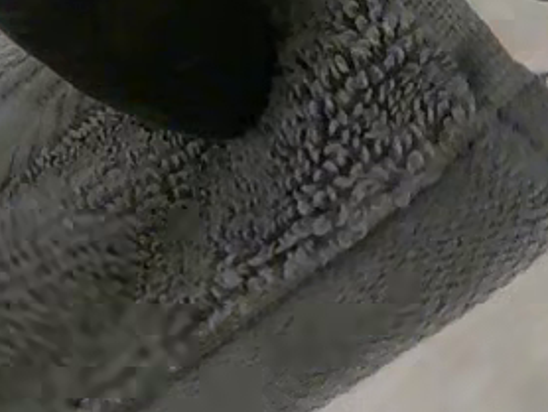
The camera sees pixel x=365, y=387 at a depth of 22.8 in.
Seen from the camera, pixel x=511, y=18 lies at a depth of 21.4 in.
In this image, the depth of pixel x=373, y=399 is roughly 22.7 in.
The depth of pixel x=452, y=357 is 21.7 in.
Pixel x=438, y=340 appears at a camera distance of 21.9 in.
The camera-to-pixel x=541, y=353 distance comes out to 20.6 in.
